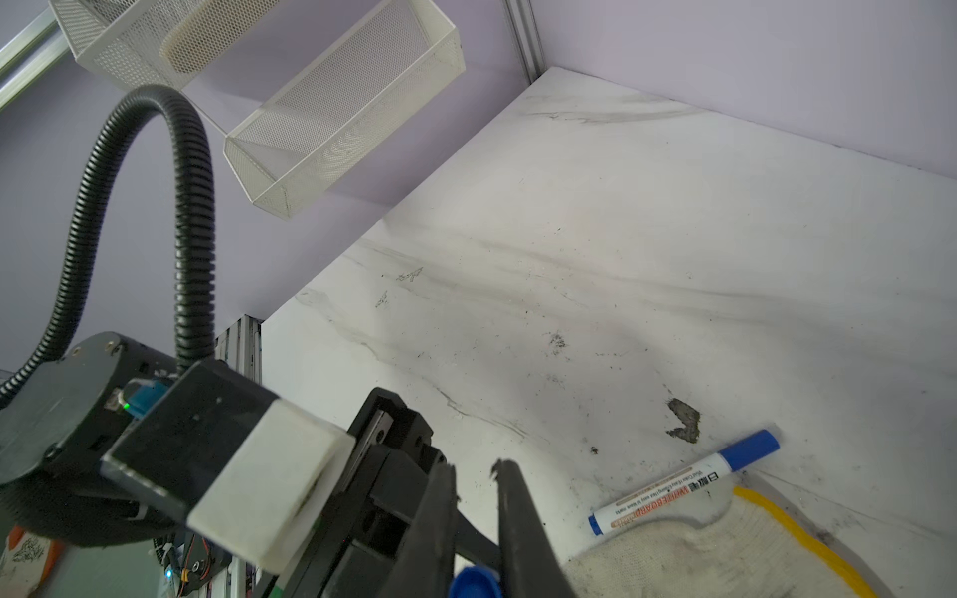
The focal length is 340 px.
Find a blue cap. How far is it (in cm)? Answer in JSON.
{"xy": [759, 445], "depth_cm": 22.8}
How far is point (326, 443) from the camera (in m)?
0.087
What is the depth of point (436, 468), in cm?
9.0
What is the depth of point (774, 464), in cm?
22.7
